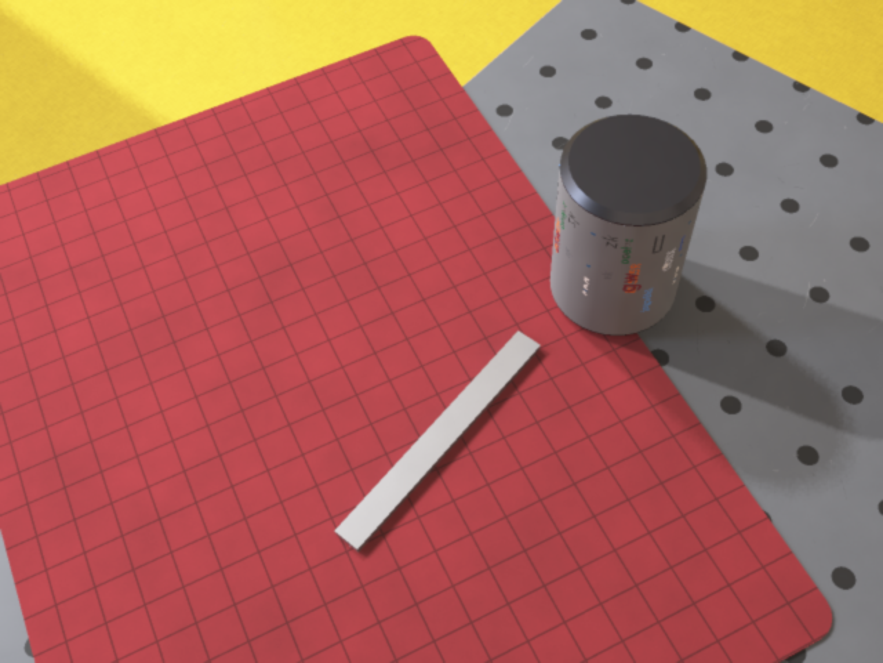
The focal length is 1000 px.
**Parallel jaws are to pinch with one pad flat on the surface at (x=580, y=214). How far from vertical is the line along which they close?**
Approximately 89 degrees.

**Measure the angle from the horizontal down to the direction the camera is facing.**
Approximately 58 degrees.

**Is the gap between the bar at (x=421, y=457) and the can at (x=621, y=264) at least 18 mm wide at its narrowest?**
Yes.

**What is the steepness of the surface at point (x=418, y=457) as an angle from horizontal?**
Approximately 0 degrees.

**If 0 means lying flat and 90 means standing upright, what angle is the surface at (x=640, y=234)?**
Approximately 90 degrees.

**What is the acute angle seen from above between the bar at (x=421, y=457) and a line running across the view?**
Approximately 50 degrees.

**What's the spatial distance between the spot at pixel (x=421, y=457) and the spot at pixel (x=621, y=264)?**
Approximately 147 mm.

